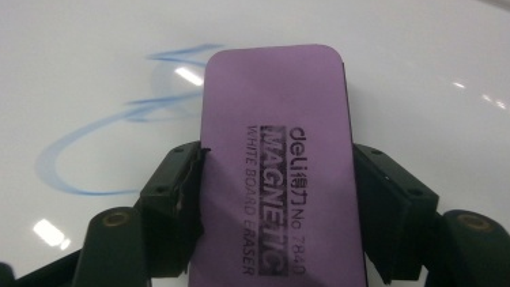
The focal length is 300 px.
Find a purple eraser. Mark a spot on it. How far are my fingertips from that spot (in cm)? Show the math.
Where the fingertips would meet: at (267, 168), depth ≈ 11.2 cm
Purple eraser: at (278, 263), depth ≈ 7.7 cm
Forward = object depth - fingertip depth = 7.7 - 11.2 = -3.5 cm
Right of the fingertips ≈ 0.0 cm
Down from the fingertips ≈ 2.3 cm
Straight-line distance = √(forward² + right² + down²) = √((-3.5)² + 0.0² + 2.3²) = 4.2 cm
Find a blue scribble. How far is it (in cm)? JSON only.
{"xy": [135, 114], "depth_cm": 13.7}
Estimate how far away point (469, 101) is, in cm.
13.0
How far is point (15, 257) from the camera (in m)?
0.12
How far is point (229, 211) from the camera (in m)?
0.08
